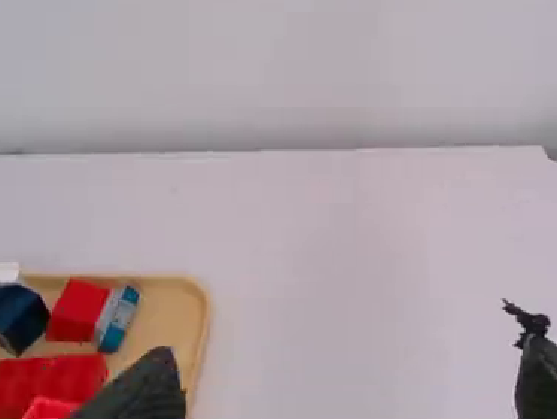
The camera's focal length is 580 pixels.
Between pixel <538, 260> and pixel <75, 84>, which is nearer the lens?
Pixel <538, 260>.
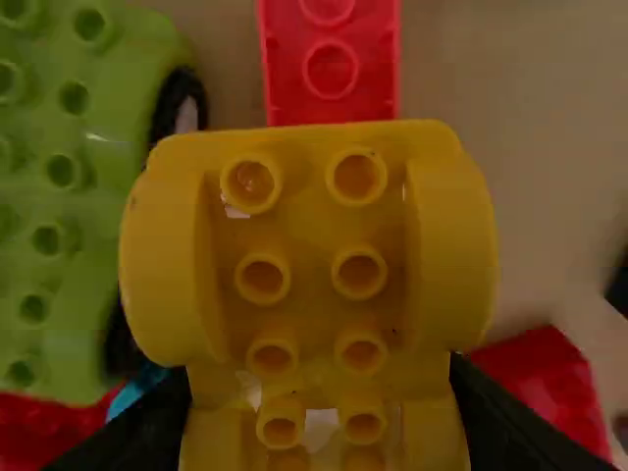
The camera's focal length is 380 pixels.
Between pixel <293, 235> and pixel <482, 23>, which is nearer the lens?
Pixel <293, 235>.
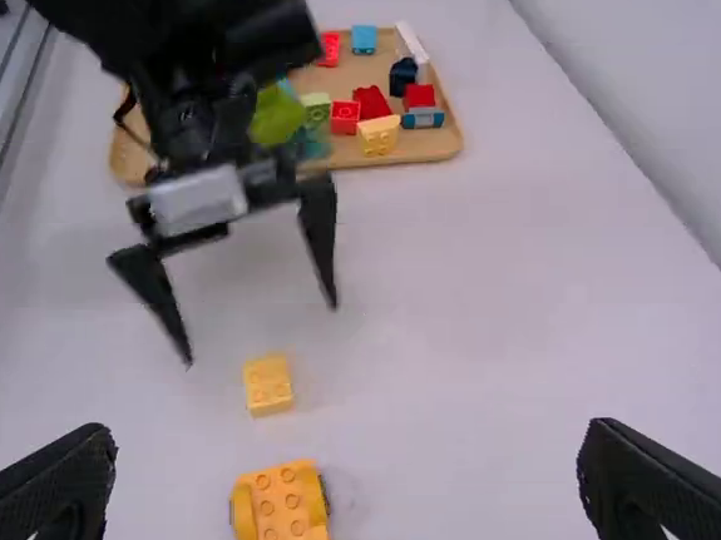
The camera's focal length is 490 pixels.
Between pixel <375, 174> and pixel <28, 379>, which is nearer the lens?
Pixel <28, 379>.
